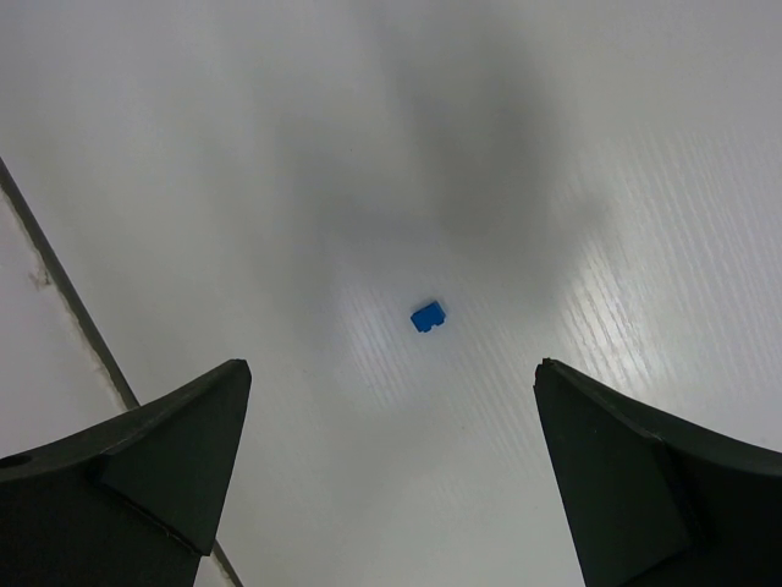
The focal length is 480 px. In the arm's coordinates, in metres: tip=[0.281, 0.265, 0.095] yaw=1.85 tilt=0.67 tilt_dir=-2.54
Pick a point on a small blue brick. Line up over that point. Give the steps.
Small blue brick: at (430, 317)
Spot straight below the gripper: (443, 294)
Gap right in the image ~ -0.006 m
Gap up in the image ~ -0.012 m
Image right, in the arm's axes = (cos(yaw), sin(yaw)) = (cos(1.85), sin(1.85)) = (-0.276, 0.961)
Image up, in the arm's axes = (-sin(yaw), cos(yaw)) = (-0.961, -0.276)
Move = gap right * image right + gap up * image up = -0.006 * (-0.276, 0.961) + (-0.012) * (-0.961, -0.276) = (0.013, -0.002) m
Goal = tip + move = (0.281, 0.265) + (0.013, -0.002) = (0.294, 0.263) m
Distance to move = sqrt(0.013**2 + (-0.002)**2) = 0.013 m
Already lined up (within 0.02 m)? 0.013 < 0.02, so yes
